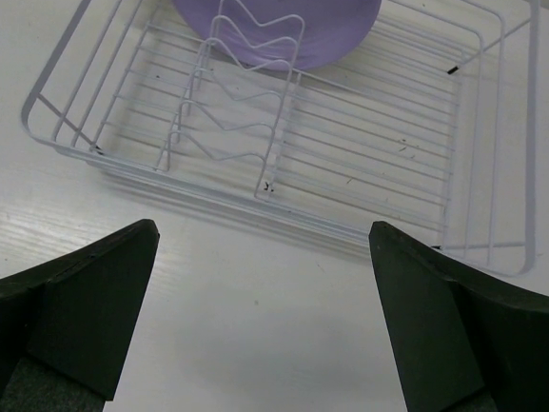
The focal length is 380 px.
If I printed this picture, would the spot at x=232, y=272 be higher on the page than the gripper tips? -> no
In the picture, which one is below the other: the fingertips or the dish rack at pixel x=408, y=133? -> the fingertips
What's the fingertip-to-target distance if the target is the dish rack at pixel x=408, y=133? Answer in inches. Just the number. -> 13.4
